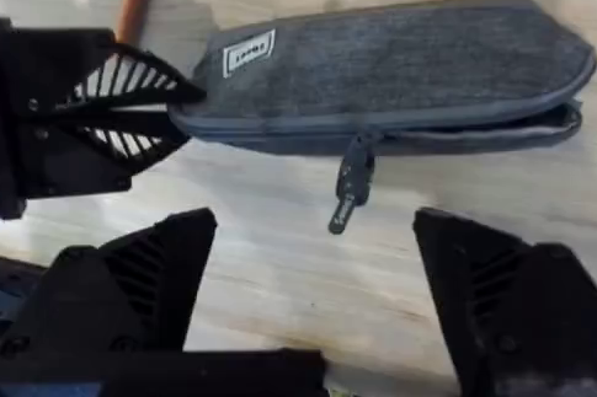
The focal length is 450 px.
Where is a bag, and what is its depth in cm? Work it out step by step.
Position in the image: (451, 76)
Edge pixels: (202, 139), (577, 91)
Apparent span = sqrt((577 - 202)^2 + (139 - 91)^2) = 378 px
Actual span: about 18.8 cm
Depth = focal length * actual span / apparent span = 450 * 18.8 / 378 = 22.4 cm
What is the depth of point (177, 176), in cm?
37.3
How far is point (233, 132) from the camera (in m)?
0.237
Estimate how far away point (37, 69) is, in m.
0.216
